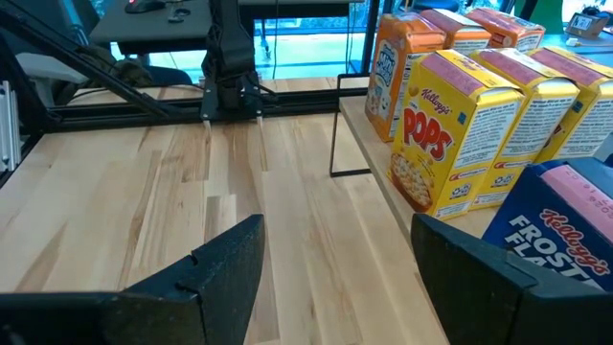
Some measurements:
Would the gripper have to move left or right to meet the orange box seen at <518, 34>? right
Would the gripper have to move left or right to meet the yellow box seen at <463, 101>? right
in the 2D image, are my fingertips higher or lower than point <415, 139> lower
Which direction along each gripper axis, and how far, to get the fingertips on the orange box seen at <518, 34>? right 19.2 centimetres; up 7.7 centimetres; forward 23.8 centimetres
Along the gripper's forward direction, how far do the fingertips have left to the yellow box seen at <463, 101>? 11.0 centimetres
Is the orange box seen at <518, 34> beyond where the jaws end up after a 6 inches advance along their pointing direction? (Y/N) Y
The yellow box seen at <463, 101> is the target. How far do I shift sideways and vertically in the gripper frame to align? right 8.7 centimetres; up 2.9 centimetres
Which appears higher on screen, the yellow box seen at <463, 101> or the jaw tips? the yellow box seen at <463, 101>
